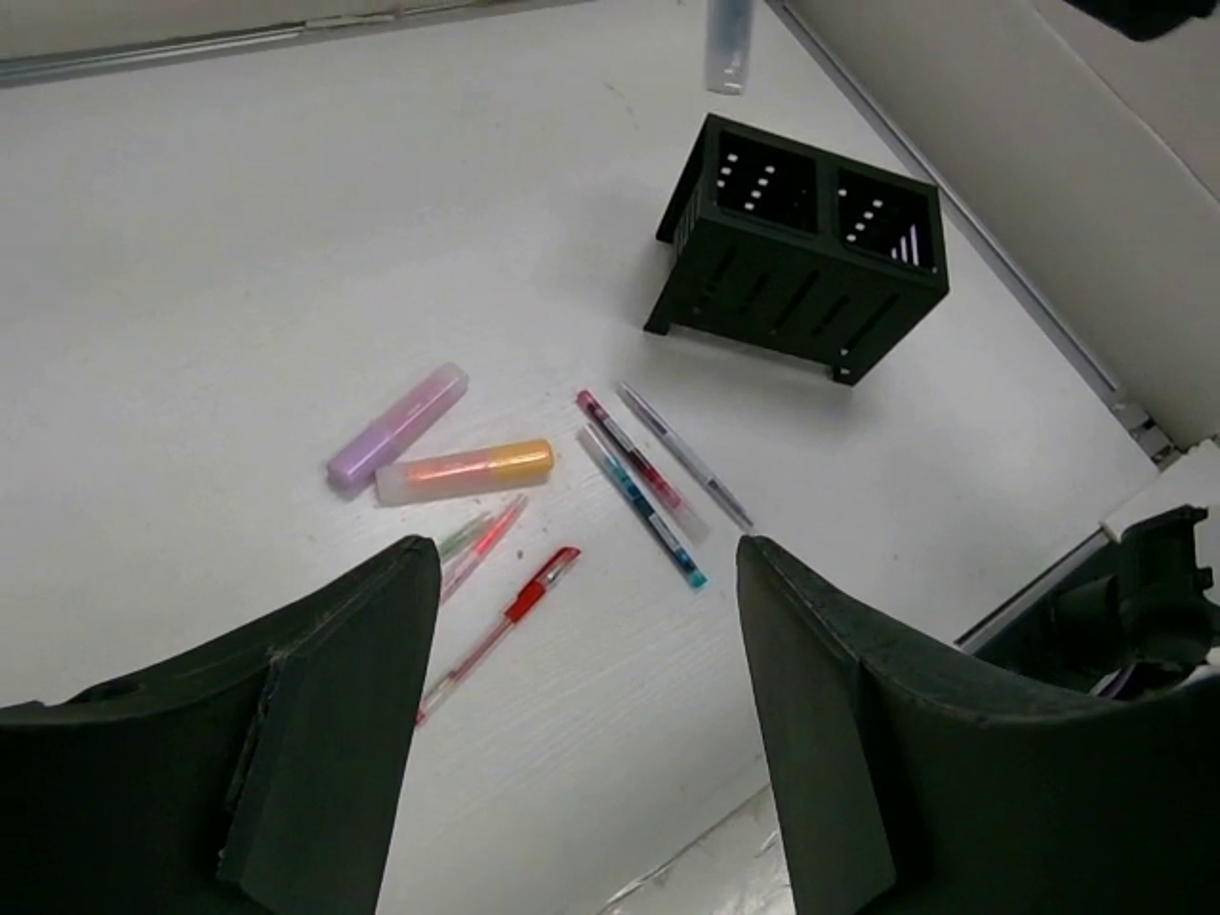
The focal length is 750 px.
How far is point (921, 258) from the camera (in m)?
0.541
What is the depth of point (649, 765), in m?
0.458
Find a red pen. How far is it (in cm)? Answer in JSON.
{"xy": [527, 599], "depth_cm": 47.6}
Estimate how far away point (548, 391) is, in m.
0.552
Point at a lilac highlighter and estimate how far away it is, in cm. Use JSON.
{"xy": [391, 433], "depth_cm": 49.6}
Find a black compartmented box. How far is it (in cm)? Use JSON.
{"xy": [807, 248], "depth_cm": 49.5}
